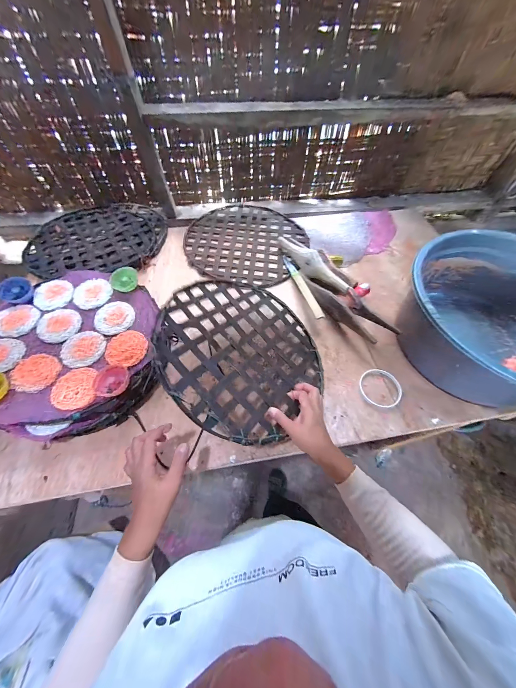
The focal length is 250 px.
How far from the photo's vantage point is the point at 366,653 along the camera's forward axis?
6.46 inches

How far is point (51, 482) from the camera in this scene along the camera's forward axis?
0.432m

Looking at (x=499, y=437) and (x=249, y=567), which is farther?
(x=499, y=437)

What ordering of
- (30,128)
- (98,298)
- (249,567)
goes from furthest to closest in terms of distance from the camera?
(30,128)
(98,298)
(249,567)

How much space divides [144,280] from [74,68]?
570 mm

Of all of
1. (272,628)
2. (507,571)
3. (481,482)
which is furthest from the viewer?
(481,482)

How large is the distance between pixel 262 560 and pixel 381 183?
123.3 centimetres

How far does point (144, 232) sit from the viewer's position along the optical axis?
794 millimetres

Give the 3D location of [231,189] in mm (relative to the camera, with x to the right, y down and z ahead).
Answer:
(-101, -583, 928)

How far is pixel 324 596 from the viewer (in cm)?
21.0

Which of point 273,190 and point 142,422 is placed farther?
point 273,190

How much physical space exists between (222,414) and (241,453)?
0.131 m

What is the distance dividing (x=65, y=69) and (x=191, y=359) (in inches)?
34.37

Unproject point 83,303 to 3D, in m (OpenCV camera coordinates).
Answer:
(-0.389, -0.089, 0.547)

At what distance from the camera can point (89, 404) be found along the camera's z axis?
1.427ft

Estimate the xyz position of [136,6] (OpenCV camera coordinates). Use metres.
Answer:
(-0.296, -0.821, 0.597)

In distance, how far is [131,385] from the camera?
46.6cm

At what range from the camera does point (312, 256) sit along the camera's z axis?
66.1 cm

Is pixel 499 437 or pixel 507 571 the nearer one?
pixel 507 571

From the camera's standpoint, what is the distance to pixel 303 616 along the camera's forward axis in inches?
7.76

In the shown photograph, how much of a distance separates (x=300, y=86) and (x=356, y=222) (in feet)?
1.406

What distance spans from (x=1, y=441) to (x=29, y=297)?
0.976ft

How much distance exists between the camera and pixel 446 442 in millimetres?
1347
